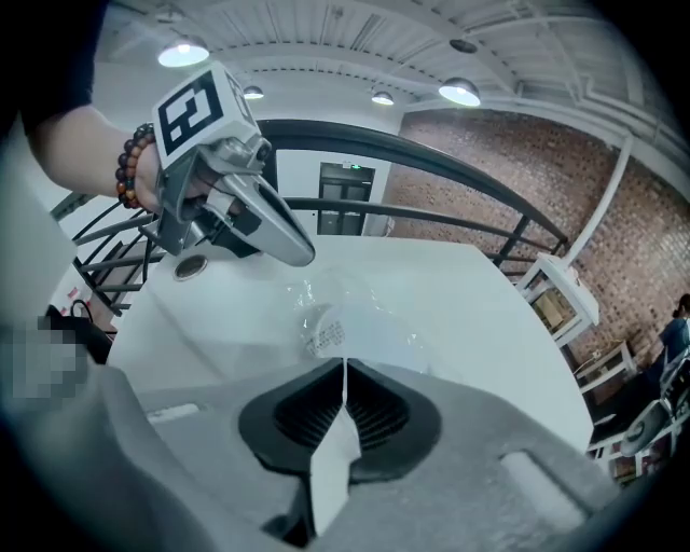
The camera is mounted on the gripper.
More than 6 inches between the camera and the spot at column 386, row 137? Yes
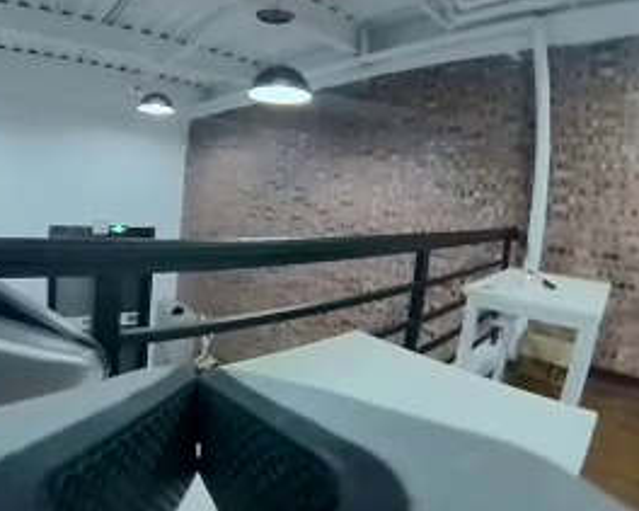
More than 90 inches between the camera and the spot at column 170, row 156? Yes
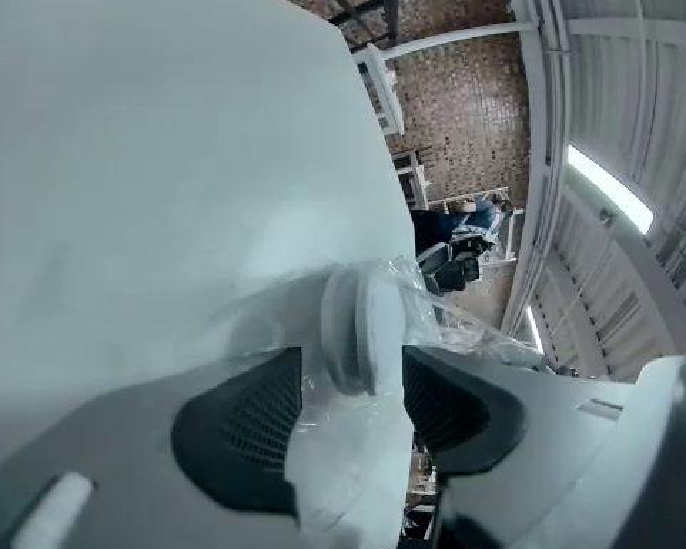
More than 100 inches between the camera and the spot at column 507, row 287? Yes
